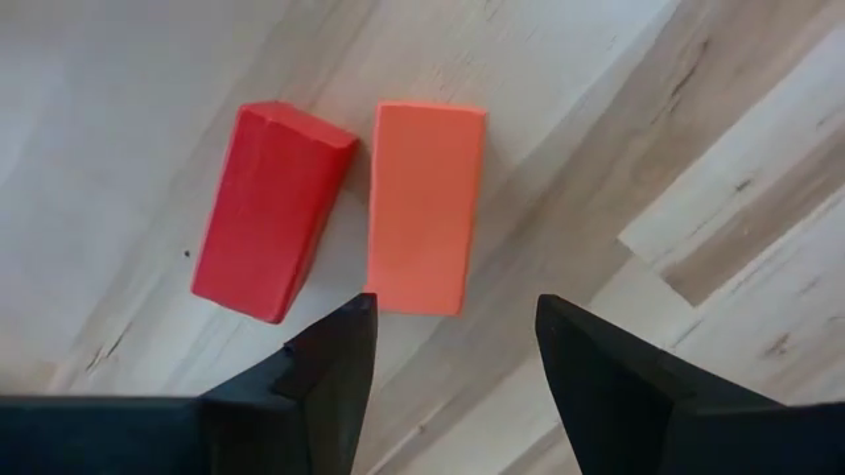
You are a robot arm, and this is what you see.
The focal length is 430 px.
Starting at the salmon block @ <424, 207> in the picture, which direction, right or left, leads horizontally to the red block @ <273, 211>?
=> Left.
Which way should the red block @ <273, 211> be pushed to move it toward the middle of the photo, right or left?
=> Right.
